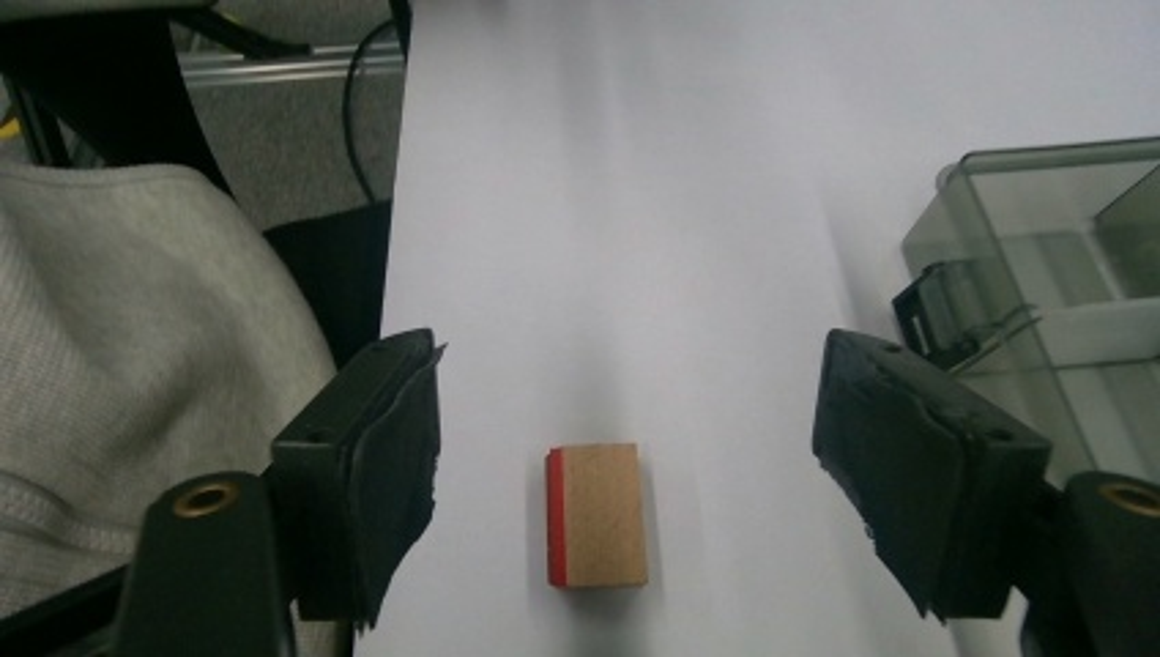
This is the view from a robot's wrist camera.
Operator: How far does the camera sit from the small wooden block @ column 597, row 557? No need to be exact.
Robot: 6 in
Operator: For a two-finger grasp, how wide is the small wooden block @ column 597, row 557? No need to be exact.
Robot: 1 in
